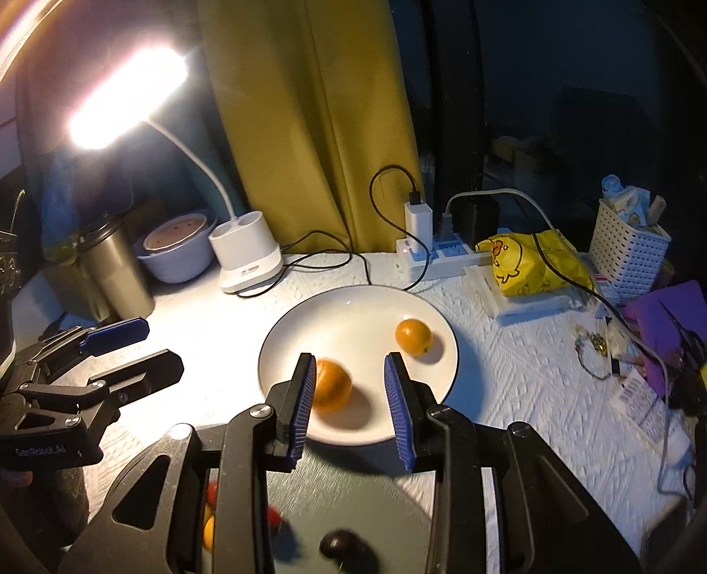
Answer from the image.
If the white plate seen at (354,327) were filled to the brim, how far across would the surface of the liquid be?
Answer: 16.5 centimeters
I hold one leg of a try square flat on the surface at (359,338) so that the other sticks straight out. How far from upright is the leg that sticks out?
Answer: 3°
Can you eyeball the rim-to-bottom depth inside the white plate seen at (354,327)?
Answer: 2.3 centimeters
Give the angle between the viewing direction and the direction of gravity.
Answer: 53°
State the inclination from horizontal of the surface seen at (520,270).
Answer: 58°
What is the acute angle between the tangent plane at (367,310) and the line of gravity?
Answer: 60°
